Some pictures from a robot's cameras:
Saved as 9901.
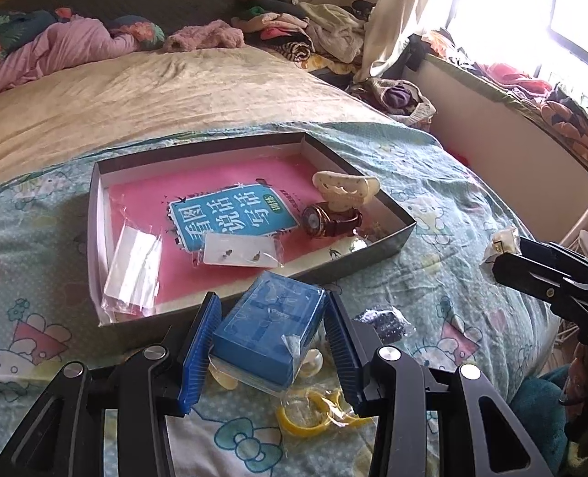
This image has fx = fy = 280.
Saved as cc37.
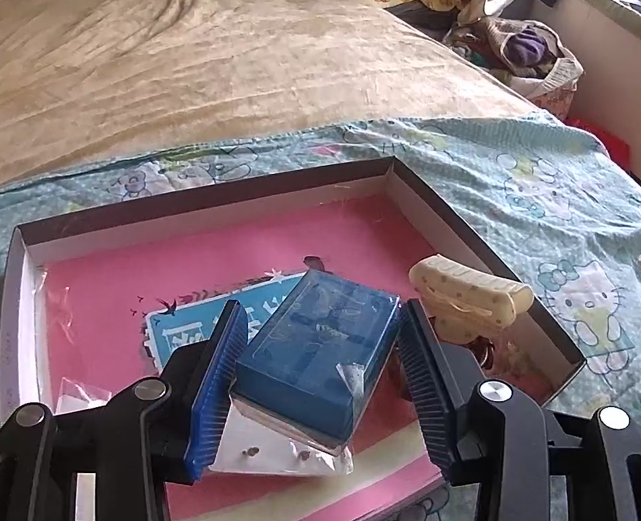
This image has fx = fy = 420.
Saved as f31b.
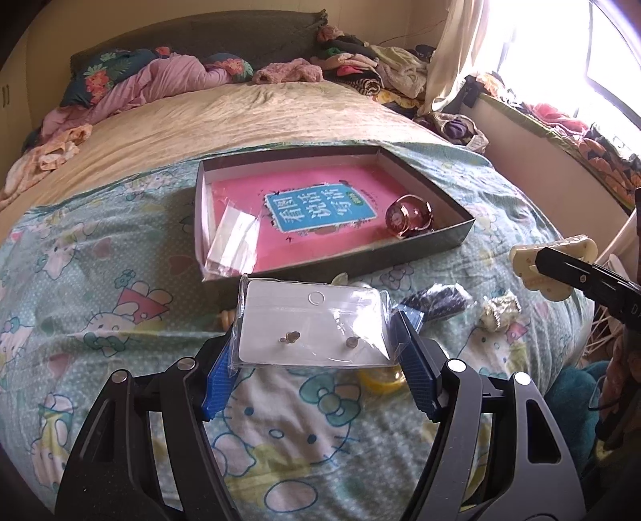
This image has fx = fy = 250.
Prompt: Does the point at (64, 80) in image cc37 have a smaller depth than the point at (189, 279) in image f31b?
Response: No.

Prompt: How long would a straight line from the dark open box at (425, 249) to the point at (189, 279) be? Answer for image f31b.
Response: Approx. 0.236 m.

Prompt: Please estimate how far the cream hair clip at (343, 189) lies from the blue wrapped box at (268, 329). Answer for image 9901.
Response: Approx. 0.229 m.

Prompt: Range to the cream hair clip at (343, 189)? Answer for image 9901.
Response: Approx. 0.297 m.

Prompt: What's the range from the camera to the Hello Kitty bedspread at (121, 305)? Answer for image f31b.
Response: Approx. 0.170 m.

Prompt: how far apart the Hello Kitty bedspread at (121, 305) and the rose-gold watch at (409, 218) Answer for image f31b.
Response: Approx. 0.308 m.

